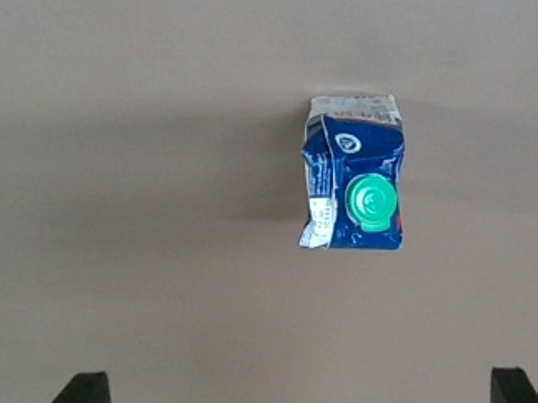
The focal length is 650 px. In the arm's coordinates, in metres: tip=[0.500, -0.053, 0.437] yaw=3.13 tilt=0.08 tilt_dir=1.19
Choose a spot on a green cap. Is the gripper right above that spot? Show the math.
Green cap: pixel (370, 197)
Where the gripper would land: (333, 168)
Error right in the picture ~ 0.023 m
Error up in the picture ~ -0.018 m
Picture right, in the arm's axes = (cos(yaw), sin(yaw)) = (cos(3.13), sin(3.13)) = (-1.000, 0.012)
Picture up, in the arm's axes = (-sin(yaw), cos(yaw)) = (-0.012, -1.000)
Move = error right * picture right + error up * picture up = 0.023 * (-1.000, 0.012) + (-0.018) * (-0.012, -1.000) = (-0.023, 0.018) m
Goal = tip + move = (0.500, -0.053) + (-0.023, 0.018) = (0.477, -0.035) m
Distance to move = sqrt((-0.023)**2 + 0.018**2) = 0.029 m
Lined up (within 0.02 m)? 0.029 >= 0.02, so no
